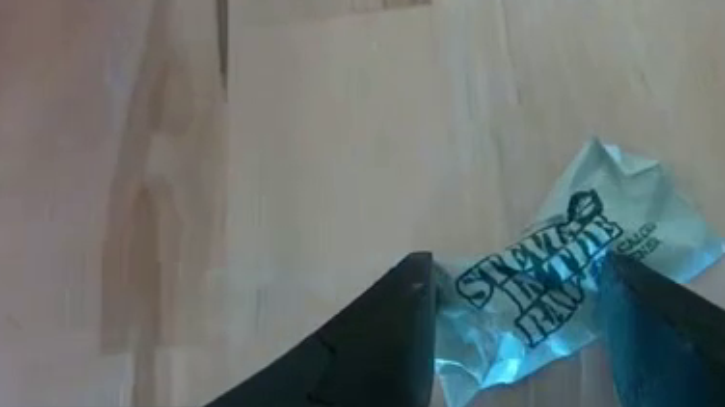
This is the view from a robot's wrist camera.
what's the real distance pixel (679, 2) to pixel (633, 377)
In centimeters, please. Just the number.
7.8
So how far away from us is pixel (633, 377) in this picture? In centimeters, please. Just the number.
8.7
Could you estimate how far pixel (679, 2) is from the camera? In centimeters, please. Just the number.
11.9
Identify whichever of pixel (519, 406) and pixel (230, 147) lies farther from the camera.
pixel (230, 147)
